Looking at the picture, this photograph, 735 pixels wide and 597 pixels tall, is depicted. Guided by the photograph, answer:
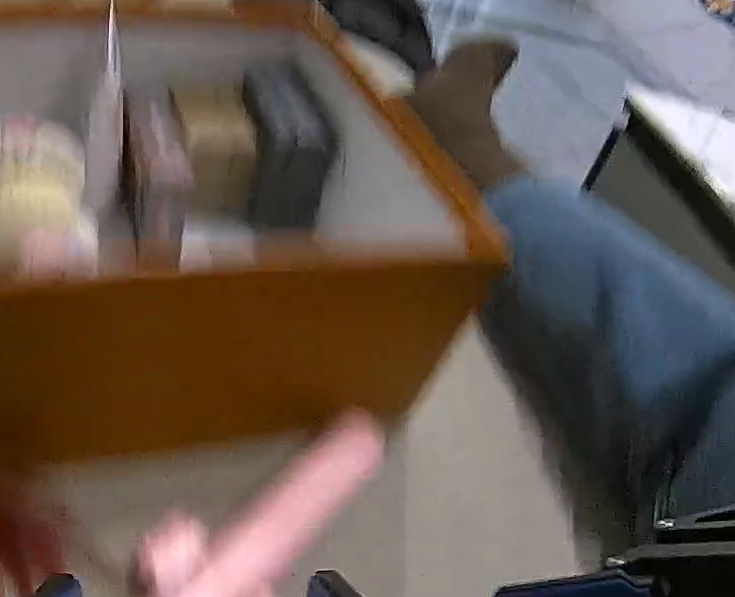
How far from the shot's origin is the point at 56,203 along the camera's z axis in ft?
1.012

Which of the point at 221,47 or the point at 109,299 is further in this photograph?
the point at 221,47

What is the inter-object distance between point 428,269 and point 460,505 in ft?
0.419

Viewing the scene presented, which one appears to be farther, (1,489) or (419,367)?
(419,367)

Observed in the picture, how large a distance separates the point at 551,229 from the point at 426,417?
0.151 meters

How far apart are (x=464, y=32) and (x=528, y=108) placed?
16.23 inches

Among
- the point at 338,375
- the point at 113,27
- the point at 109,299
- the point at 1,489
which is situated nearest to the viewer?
the point at 109,299

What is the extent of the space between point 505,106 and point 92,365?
166.4cm

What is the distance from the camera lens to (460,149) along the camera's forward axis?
0.559m

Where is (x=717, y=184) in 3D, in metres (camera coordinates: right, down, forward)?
(0.411, -0.141, 0.796)

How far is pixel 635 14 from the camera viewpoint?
2.504 meters

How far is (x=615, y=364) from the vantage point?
1.232 feet

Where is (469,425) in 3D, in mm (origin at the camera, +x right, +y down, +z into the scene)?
(54, 65, 387)

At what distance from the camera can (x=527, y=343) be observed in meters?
0.437

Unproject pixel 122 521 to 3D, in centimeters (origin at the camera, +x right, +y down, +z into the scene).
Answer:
(-9.7, 8.9, 27.9)

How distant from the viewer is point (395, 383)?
331mm

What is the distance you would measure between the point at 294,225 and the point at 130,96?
4.71 inches

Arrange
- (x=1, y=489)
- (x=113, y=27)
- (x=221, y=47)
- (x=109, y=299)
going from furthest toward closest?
(x=221, y=47)
(x=113, y=27)
(x=1, y=489)
(x=109, y=299)

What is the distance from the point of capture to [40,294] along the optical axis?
21.0cm

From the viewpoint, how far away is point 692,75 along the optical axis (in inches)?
91.11

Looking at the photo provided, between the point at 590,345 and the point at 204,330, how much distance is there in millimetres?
225

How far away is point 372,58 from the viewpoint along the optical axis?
2.293 feet

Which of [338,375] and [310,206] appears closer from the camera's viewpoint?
[338,375]
